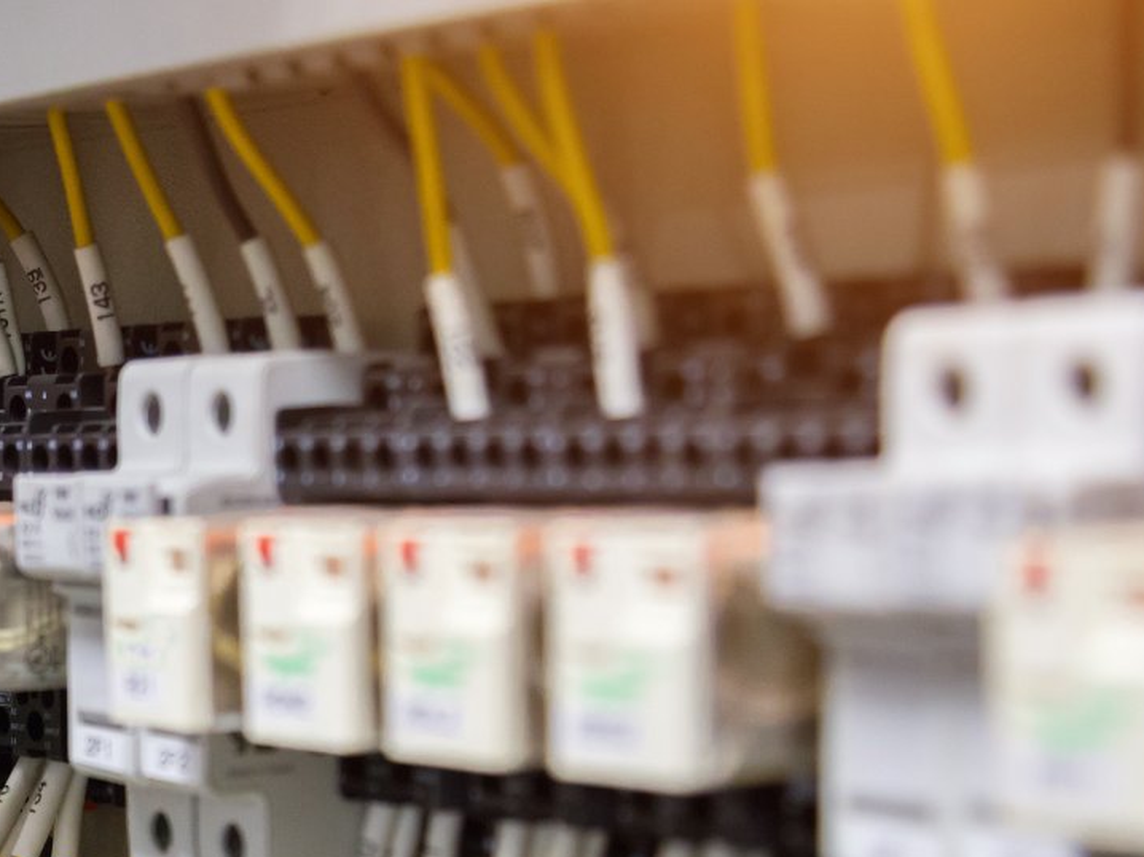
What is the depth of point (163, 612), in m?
0.58
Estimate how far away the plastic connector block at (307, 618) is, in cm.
57.1
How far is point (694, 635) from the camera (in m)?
0.54
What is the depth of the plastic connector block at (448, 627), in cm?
55.6
